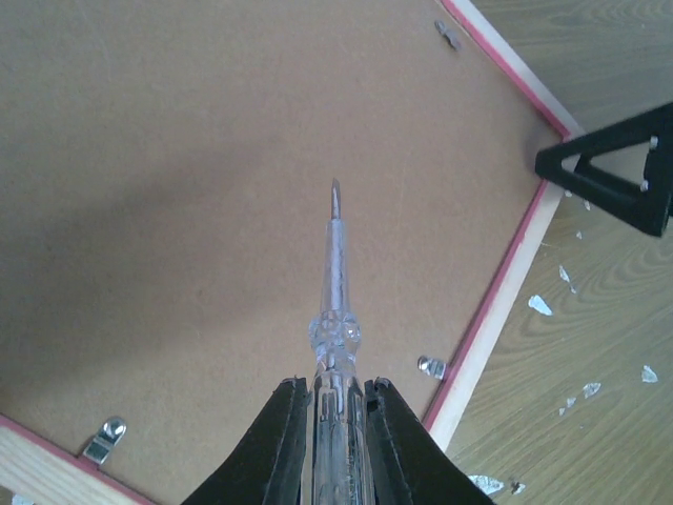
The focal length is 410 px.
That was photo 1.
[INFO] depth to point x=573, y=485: 25.7cm
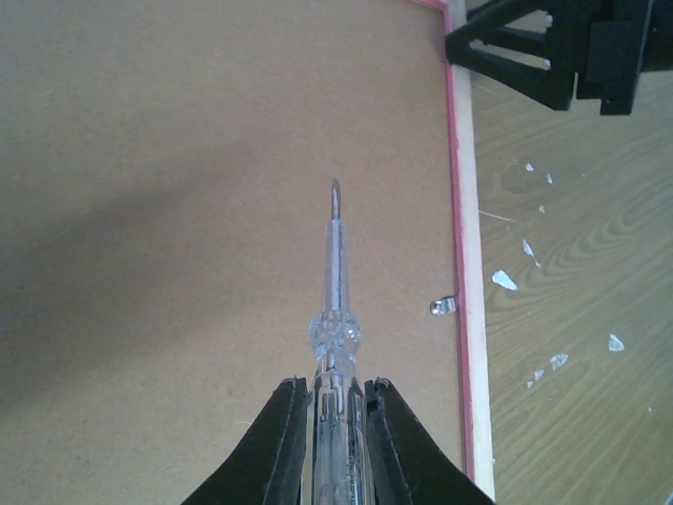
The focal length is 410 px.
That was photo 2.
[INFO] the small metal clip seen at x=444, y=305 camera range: 23.9cm
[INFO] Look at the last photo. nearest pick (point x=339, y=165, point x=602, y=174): Point x=339, y=165
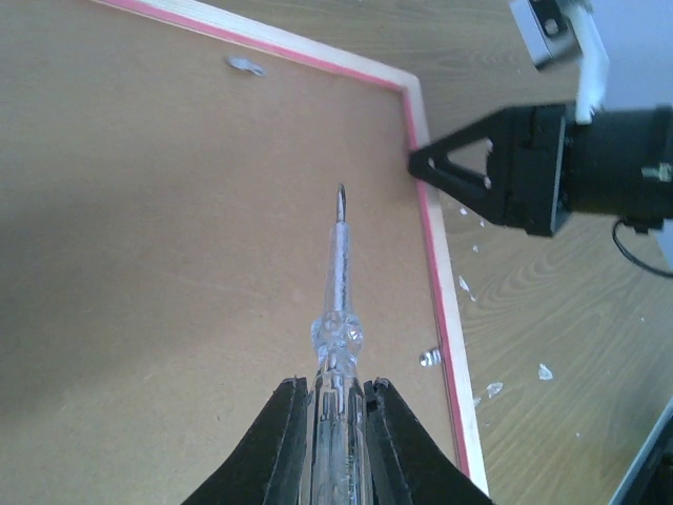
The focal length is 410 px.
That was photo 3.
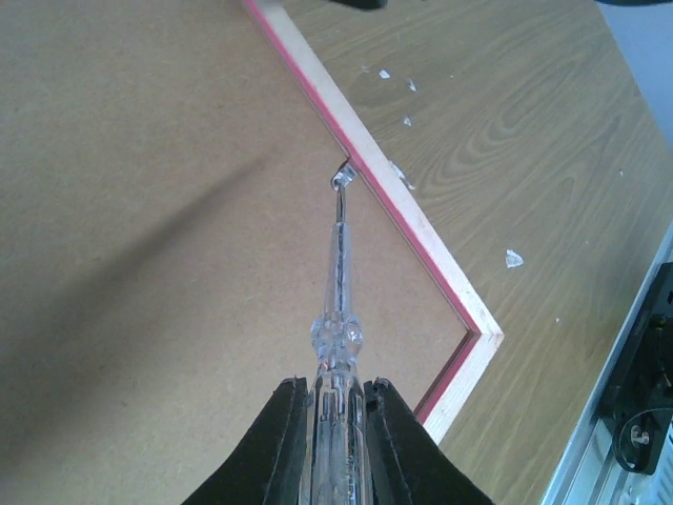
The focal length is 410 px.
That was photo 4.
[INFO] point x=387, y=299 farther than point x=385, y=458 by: 16.0cm
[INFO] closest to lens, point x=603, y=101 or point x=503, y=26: Point x=503, y=26
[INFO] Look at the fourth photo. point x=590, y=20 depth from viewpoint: 42.0cm
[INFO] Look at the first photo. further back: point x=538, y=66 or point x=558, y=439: Point x=538, y=66
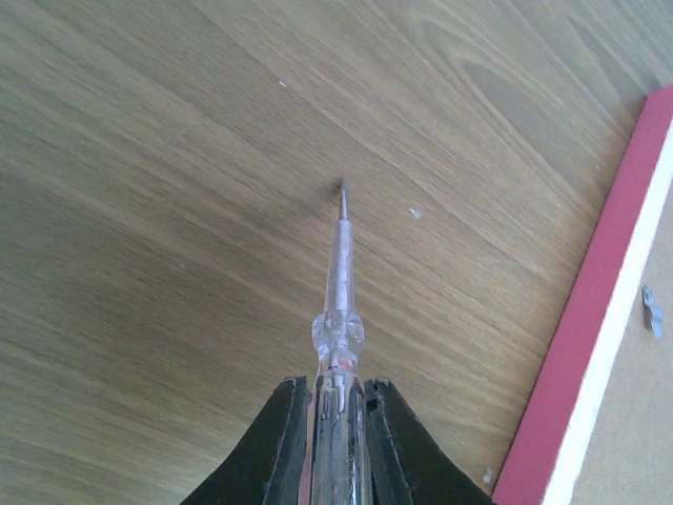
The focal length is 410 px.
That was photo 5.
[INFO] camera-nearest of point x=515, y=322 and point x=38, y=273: Point x=38, y=273
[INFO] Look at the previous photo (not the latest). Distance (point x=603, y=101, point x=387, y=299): 34.6cm
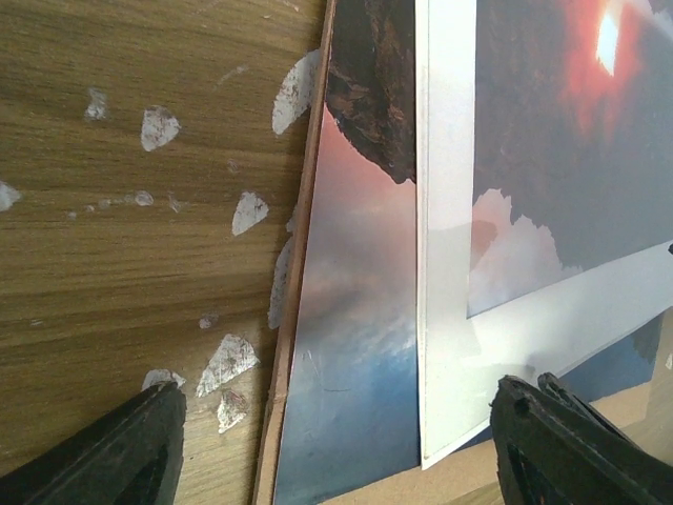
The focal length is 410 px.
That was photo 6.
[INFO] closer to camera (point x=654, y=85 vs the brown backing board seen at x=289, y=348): The brown backing board seen at x=289, y=348
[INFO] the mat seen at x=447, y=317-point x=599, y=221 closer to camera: The mat seen at x=447, y=317
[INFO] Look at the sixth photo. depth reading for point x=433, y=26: 12.2cm
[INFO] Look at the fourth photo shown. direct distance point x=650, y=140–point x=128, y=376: 54.0cm
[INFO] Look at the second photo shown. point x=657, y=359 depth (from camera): 32.9cm
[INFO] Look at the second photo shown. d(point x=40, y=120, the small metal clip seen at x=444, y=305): 21.3cm
